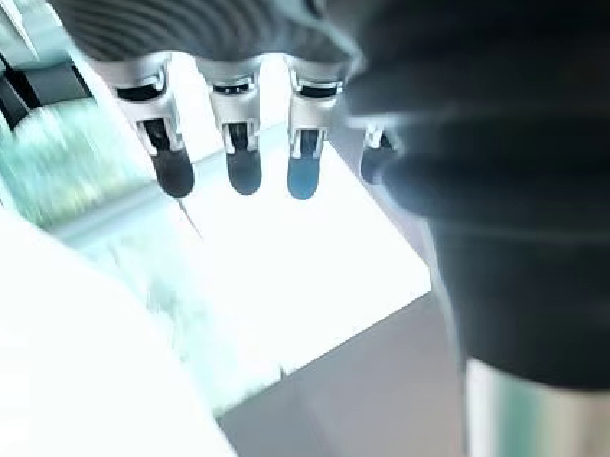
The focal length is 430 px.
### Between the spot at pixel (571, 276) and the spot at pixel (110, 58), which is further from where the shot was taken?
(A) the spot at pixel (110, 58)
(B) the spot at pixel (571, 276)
(A) the spot at pixel (110, 58)

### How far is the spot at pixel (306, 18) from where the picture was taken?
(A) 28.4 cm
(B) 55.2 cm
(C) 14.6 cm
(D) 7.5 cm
(D) 7.5 cm

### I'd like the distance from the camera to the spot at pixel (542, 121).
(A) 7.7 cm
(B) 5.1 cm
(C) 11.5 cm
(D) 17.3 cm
(B) 5.1 cm

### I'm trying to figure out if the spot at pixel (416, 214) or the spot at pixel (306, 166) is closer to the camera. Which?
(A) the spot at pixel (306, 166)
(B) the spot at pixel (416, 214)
(B) the spot at pixel (416, 214)

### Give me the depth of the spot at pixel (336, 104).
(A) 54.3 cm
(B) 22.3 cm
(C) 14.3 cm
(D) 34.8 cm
(C) 14.3 cm

